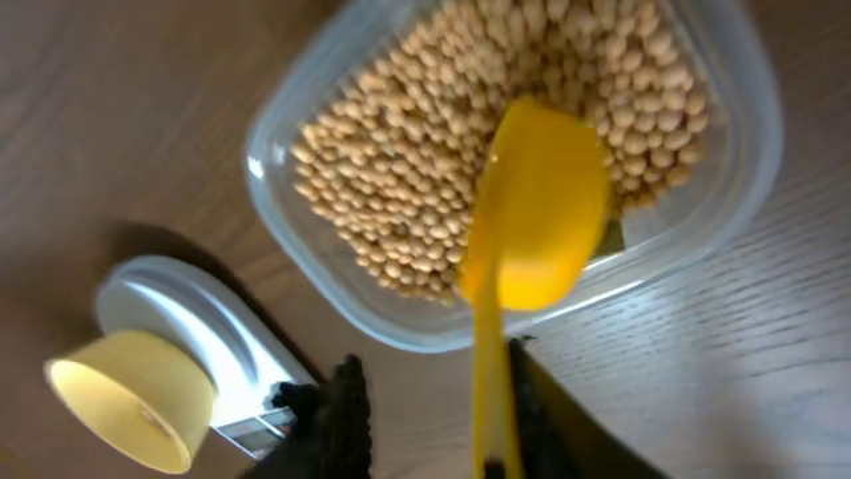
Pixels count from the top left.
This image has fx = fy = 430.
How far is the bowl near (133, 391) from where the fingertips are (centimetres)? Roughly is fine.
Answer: 27 centimetres
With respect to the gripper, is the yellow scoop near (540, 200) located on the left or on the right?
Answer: right
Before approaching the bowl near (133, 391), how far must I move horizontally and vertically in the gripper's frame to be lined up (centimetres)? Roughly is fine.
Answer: left 19 centimetres, down 13 centimetres
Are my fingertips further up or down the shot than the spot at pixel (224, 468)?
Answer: up
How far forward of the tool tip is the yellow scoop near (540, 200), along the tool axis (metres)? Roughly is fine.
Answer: 0.04 metres
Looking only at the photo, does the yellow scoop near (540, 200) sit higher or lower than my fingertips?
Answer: higher
